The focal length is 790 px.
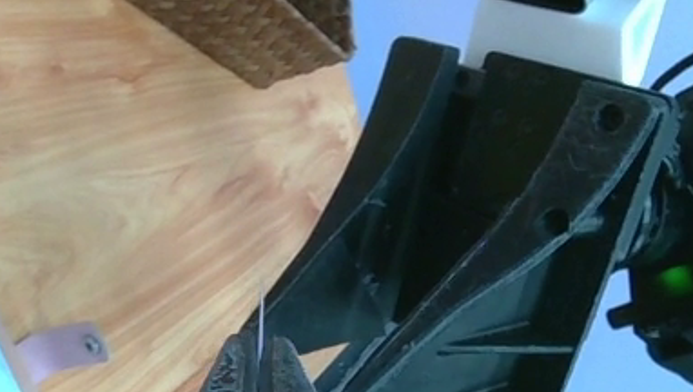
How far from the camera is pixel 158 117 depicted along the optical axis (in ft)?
1.594

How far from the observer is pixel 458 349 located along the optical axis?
0.713 feet

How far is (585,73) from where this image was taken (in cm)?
23.9

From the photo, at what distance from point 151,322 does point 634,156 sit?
297 mm

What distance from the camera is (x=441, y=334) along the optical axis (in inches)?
8.29

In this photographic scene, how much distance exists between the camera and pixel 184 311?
465 mm

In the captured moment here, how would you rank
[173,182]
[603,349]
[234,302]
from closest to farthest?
[173,182]
[234,302]
[603,349]

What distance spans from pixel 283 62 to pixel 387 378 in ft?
1.318

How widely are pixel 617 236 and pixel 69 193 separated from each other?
0.279 m

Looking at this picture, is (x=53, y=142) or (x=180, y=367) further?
(x=180, y=367)

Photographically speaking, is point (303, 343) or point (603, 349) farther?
point (603, 349)

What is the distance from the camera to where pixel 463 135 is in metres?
0.262

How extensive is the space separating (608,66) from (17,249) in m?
0.267

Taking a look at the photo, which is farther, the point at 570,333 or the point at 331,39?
the point at 331,39

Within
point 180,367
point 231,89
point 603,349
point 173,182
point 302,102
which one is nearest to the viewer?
point 180,367

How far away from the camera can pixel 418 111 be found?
9.95 inches

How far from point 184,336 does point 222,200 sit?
11.0 cm

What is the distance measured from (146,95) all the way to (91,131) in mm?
61

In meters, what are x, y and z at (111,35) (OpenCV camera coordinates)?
(-0.140, -0.095, 0.462)

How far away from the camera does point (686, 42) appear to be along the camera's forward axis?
0.732 metres

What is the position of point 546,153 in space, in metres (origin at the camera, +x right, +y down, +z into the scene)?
(0.059, -0.012, 0.243)

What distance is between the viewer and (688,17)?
2.385ft

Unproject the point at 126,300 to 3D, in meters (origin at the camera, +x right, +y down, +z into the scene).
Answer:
(-0.122, 0.058, 0.421)
